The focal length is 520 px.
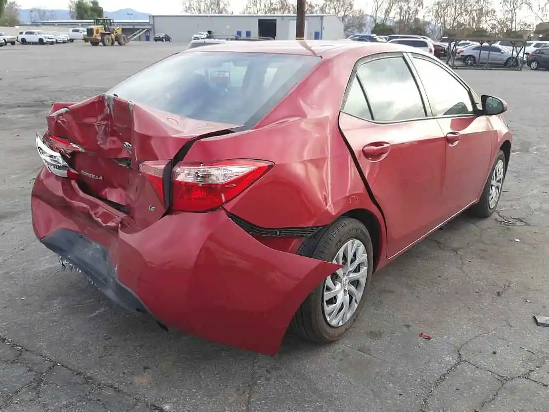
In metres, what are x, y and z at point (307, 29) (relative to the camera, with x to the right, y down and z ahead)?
(4.48, -24.02, 71.78)

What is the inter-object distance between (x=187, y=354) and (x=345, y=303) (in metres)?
0.94

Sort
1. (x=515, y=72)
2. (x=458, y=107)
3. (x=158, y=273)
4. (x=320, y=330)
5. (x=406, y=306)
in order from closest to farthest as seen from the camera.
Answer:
(x=158, y=273)
(x=320, y=330)
(x=406, y=306)
(x=458, y=107)
(x=515, y=72)

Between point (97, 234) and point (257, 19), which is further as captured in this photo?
point (257, 19)

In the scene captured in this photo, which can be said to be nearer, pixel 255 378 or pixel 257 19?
pixel 255 378

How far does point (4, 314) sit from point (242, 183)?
1966 millimetres

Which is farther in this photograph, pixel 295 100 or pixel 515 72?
pixel 515 72

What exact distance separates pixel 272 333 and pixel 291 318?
11 centimetres

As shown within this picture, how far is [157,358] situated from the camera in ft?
9.31

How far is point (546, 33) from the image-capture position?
7352 cm

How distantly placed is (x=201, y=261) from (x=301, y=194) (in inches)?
23.1

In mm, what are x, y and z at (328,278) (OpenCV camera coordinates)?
(283, 382, 2764)

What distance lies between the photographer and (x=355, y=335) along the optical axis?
313 centimetres

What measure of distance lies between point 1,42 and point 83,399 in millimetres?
62045

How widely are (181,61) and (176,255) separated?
5.71 feet

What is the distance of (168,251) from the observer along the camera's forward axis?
2.35 meters

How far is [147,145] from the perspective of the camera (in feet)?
8.00

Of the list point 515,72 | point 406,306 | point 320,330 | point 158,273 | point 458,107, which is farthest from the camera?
point 515,72

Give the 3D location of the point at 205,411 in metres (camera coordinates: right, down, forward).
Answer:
(-0.33, 0.98, 2.44)

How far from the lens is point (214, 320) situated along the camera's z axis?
243 centimetres

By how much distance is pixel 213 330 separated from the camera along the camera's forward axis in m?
2.46

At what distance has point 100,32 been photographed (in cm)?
5711

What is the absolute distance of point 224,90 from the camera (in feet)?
9.96
